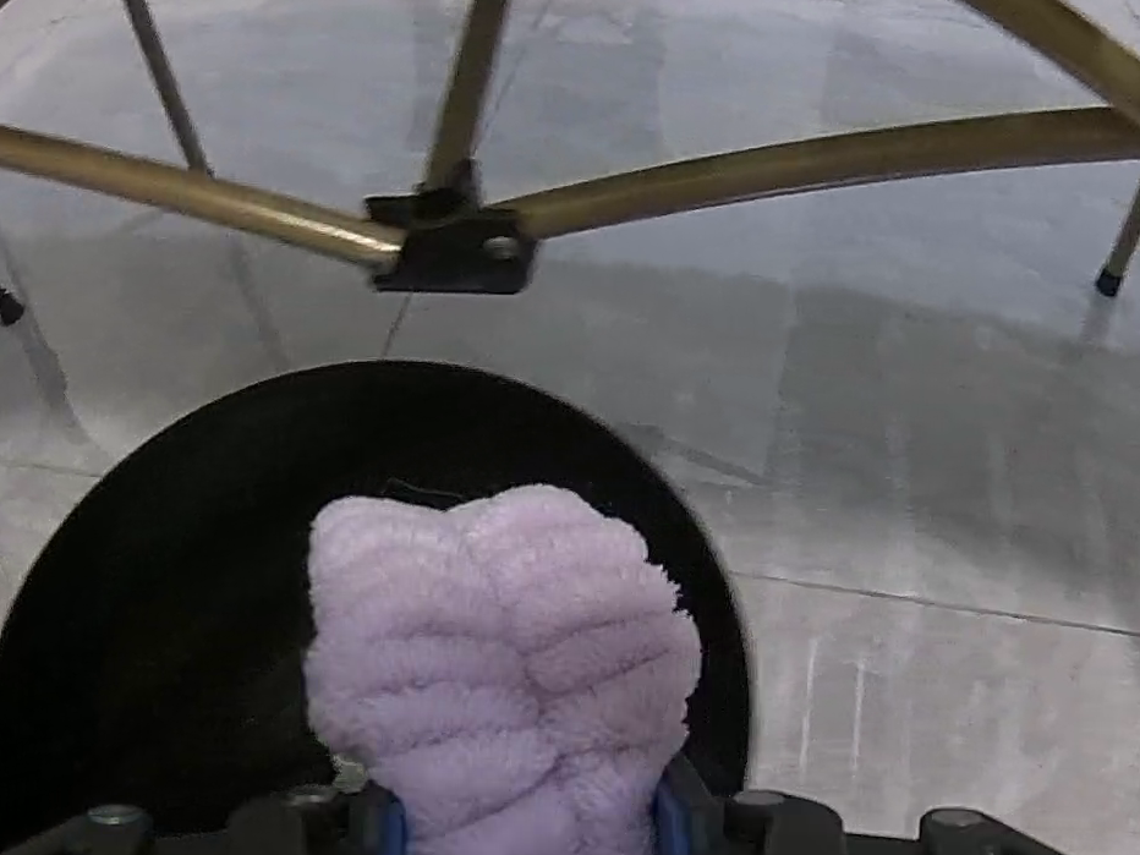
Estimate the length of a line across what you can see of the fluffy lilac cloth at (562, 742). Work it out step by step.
Real span ≈ 4.8 cm
Edges: (348, 756), (685, 735)
Span in the image = √((685 − 348)² + (756 − 735)²) = 338 px
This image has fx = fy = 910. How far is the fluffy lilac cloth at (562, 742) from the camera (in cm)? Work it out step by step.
Distance from the camera = focal length × real span ÷ span in the image = 910 × 4.8 ÷ 338 = 12.9 cm
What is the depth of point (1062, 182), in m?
0.72
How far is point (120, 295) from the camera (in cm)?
72.5
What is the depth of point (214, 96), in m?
0.89
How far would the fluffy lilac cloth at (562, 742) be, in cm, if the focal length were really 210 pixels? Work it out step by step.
Distance from the camera = focal length × real span ÷ span in the image = 210 × 4.8 ÷ 338 = 3.0 cm
